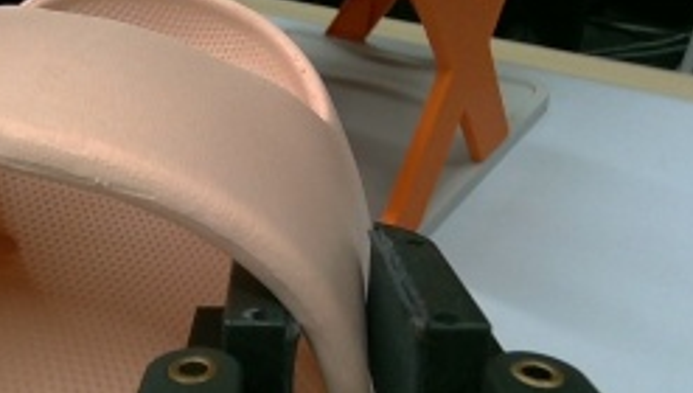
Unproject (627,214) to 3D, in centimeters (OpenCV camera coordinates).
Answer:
(14.4, 1.0, 33.8)

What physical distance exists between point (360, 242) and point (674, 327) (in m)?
0.219

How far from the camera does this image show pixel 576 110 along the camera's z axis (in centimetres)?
43.0

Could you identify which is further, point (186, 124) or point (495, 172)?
point (495, 172)

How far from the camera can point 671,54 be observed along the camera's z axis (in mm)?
2058

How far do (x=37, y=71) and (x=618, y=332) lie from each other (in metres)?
0.260

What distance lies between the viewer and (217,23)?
0.557 ft

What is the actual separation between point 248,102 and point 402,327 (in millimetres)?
40

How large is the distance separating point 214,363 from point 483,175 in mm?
311

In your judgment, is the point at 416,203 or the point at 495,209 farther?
the point at 495,209

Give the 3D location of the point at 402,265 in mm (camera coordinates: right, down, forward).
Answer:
(8, 10, 88)

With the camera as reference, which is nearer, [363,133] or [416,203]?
[416,203]

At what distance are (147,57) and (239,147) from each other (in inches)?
0.79

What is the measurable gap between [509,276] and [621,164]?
0.126 m

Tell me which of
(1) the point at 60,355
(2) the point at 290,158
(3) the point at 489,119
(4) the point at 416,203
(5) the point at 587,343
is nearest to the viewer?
(2) the point at 290,158

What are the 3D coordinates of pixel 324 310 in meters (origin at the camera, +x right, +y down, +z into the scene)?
(-0.003, 0.015, 0.079)

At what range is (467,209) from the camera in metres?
0.343

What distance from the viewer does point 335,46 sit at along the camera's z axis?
50.5 centimetres

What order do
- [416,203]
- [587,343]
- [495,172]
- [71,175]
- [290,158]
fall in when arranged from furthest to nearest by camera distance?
[495,172]
[416,203]
[587,343]
[290,158]
[71,175]

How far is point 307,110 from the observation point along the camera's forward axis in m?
0.111

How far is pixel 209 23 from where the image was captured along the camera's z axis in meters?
0.170

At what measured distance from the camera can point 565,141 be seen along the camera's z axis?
15.72 inches

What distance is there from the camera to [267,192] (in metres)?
0.080
